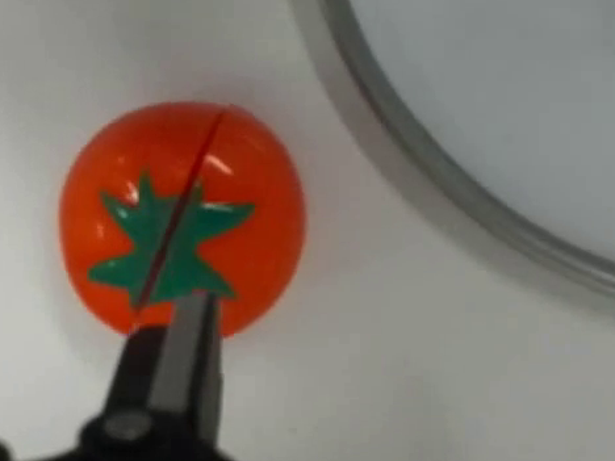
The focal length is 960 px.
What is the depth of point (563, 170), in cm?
24.0
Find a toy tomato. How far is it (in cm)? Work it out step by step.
Location: (183, 189)
Endpoints: (59, 216), (304, 219)
Span in the image = √((304 − 59)² + (219 − 216)²) = 245 px
Real span ≈ 5.5 cm
Depth = focal length × real span / span in the image = 960 × 5.5 / 245 = 21.6 cm
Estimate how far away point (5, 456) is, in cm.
11.0
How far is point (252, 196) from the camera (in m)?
0.206
